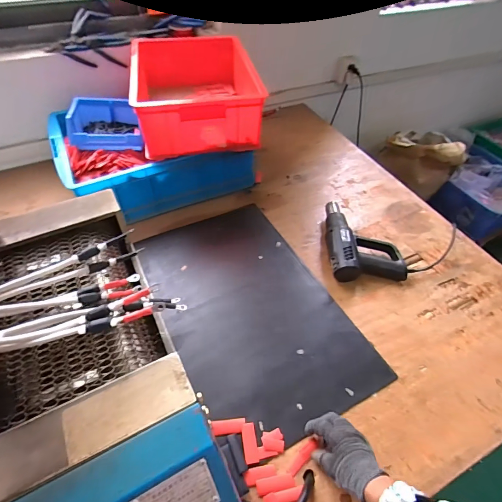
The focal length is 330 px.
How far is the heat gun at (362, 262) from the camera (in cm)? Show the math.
Edge pixels: (330, 262), (405, 263)
Real span ≈ 19.3 cm
Span in the image = √((405 - 330)² + (263 - 262)²) = 75 px
Depth = focal length × real span / span in the image = 330 × 19.3 / 75 = 84.9 cm
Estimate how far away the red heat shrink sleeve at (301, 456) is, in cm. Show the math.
Edge pixels: (316, 438), (290, 473)
Real span ≈ 7.5 cm
Span in the image = √((316 - 290)² + (473 - 438)²) = 44 px
Depth = focal length × real span / span in the image = 330 × 7.5 / 44 = 56.2 cm
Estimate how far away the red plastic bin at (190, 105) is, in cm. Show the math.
Edge pixels: (128, 96), (267, 96)
Real span ≈ 37.9 cm
Span in the image = 267 - 128 = 139 px
Depth = focal length × real span / span in the image = 330 × 37.9 / 139 = 90.0 cm
